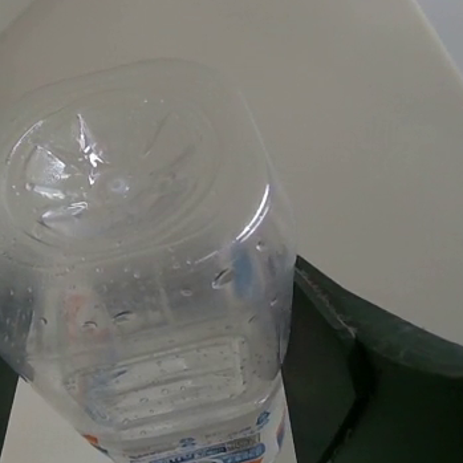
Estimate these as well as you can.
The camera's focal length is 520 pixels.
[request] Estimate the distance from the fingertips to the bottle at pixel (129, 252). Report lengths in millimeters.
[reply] The bottle at pixel (129, 252) is 37mm away.
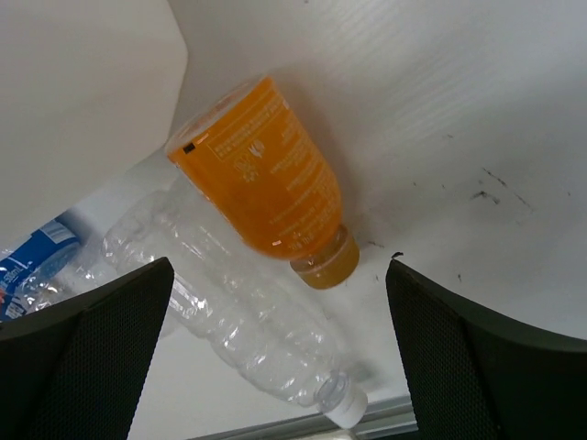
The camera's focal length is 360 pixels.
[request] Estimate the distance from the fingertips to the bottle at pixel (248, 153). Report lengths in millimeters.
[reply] The bottle at pixel (248, 153) is 49mm away.
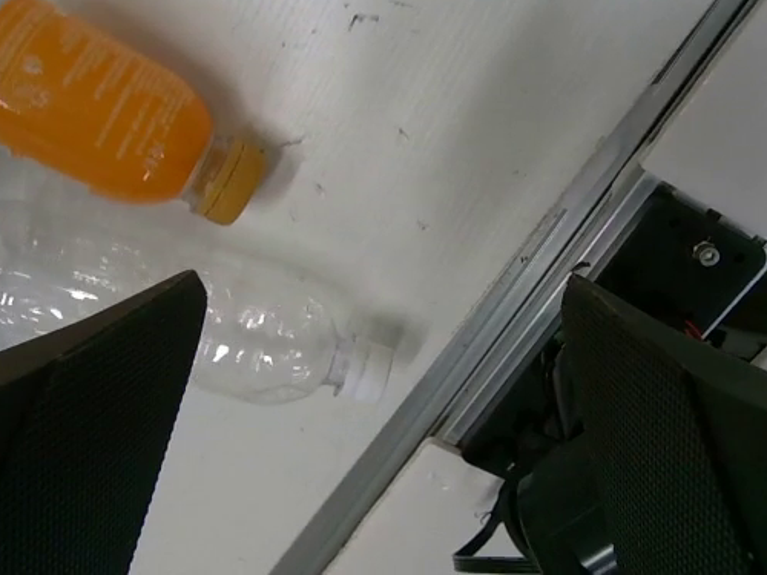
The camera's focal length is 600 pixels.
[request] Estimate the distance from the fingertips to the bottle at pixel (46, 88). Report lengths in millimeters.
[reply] The bottle at pixel (46, 88) is 161mm away.
